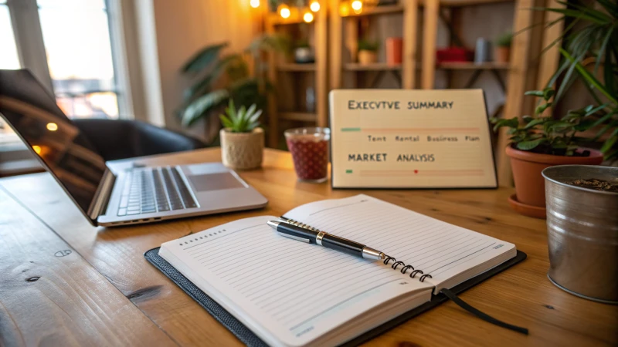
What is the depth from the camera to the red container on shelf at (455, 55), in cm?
258.4
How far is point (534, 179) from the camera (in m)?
0.73
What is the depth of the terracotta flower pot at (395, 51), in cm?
272.9
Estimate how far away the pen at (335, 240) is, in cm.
56.5
